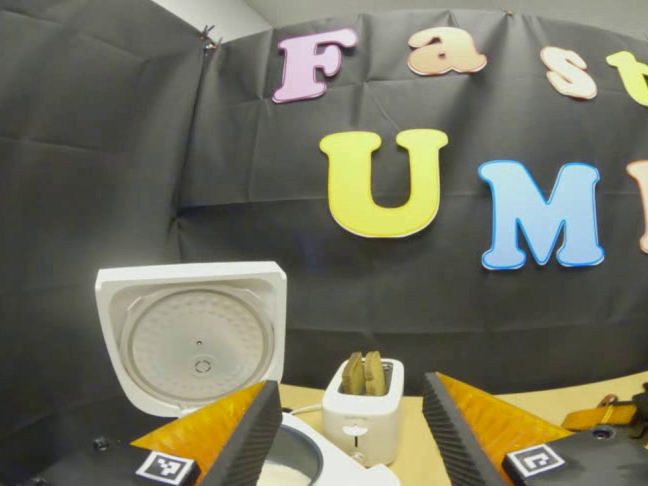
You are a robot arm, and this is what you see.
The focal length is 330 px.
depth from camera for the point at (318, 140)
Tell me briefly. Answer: It's roughly 91.8 cm from the lens.
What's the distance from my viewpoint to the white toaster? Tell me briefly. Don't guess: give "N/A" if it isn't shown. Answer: Close to 44.9 cm.
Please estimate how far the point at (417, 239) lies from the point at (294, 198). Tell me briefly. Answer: I get 37.7 cm.
